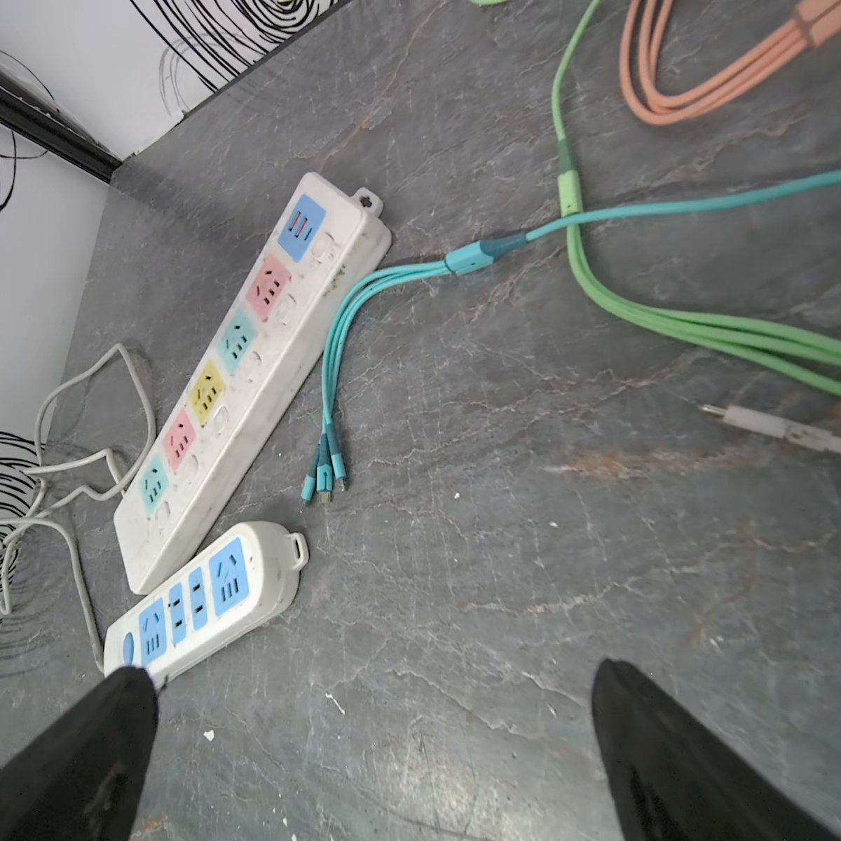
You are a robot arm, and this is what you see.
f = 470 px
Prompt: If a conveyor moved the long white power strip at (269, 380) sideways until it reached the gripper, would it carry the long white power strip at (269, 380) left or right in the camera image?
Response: right

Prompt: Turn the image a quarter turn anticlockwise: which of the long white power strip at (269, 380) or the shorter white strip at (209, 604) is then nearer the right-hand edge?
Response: the shorter white strip

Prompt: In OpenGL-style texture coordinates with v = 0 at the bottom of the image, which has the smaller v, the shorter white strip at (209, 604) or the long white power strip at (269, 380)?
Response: the shorter white strip

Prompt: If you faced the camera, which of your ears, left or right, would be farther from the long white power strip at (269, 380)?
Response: left

